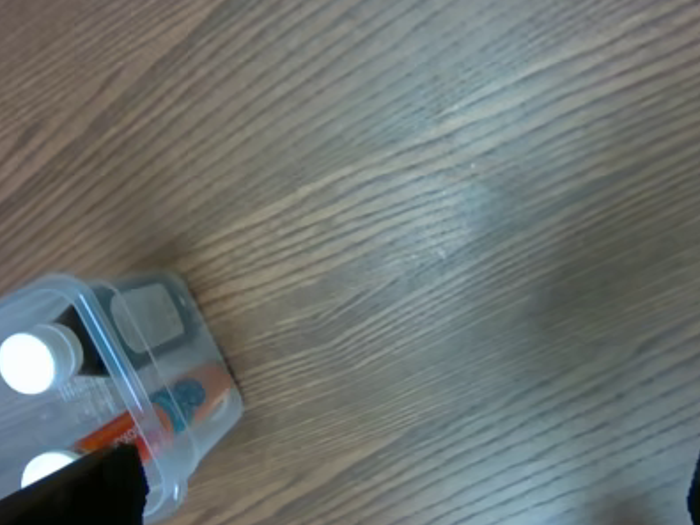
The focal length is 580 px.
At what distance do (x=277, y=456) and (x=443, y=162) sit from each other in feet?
0.726

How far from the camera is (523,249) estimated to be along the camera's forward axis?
1.062ft

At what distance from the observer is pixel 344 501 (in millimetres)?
379

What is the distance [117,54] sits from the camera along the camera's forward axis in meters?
0.380

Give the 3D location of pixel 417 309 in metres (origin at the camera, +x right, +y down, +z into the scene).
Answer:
(0.042, 0.029, 0.347)

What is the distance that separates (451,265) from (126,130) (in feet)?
0.740

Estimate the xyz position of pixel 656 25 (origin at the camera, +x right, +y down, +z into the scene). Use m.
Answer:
(0.162, -0.125, 0.288)

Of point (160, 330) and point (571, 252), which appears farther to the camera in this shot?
point (160, 330)

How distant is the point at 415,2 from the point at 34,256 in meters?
0.307

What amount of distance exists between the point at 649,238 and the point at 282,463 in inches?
10.65

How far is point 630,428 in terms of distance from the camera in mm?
320

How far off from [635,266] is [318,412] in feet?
0.703

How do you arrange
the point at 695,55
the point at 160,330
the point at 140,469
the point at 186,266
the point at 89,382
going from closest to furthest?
the point at 140,469
the point at 695,55
the point at 160,330
the point at 186,266
the point at 89,382

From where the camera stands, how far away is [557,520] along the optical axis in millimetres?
341

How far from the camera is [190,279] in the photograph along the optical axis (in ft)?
1.273

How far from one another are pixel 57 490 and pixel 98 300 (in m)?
0.249

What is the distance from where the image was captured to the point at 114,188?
1.294ft

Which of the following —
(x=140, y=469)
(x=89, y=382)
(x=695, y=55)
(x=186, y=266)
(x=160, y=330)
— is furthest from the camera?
(x=89, y=382)

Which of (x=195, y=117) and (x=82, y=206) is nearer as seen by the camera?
(x=195, y=117)

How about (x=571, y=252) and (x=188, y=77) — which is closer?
(x=571, y=252)

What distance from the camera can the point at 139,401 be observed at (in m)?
0.294

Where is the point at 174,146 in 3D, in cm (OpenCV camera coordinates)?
(-11.0, -7.3, 37.7)

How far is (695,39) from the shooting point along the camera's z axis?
28.3 centimetres
